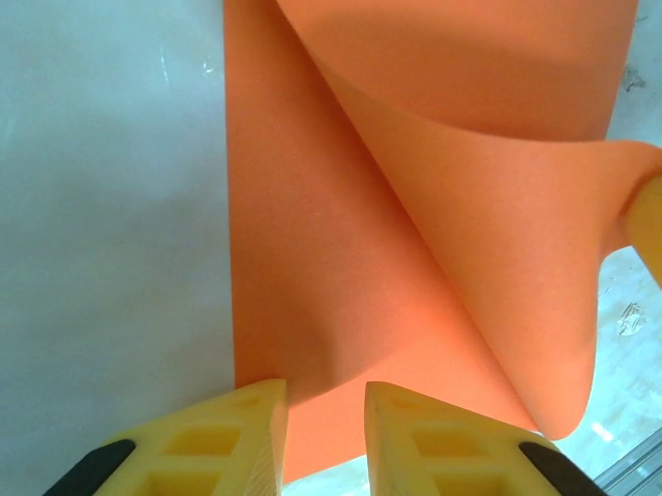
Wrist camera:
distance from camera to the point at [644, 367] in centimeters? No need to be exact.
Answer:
around 19 centimetres
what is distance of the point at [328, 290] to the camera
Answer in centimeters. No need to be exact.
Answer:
around 9 centimetres
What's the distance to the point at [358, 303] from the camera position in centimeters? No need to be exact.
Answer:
around 9 centimetres
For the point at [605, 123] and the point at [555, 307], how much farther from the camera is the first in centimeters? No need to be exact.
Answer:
around 2 centimetres
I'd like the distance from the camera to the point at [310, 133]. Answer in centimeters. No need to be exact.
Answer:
around 7 centimetres
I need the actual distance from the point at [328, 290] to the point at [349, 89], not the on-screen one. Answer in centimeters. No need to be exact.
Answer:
around 4 centimetres
